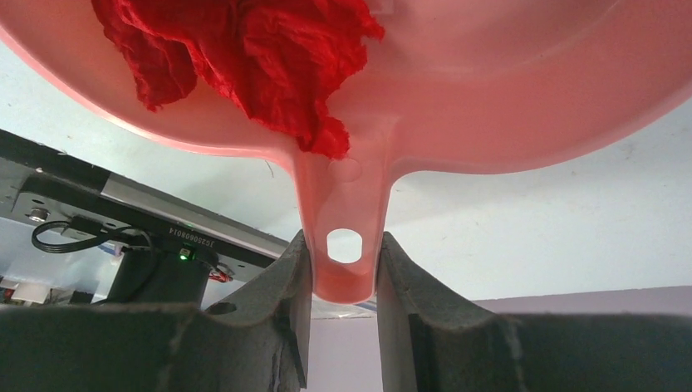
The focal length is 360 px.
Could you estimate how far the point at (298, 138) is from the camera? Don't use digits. nine centimetres
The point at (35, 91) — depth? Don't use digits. fourteen centimetres
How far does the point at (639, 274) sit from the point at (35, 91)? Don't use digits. thirty-six centimetres
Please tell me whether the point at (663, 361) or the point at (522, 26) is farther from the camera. the point at (522, 26)
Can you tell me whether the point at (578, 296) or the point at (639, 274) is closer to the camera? the point at (639, 274)
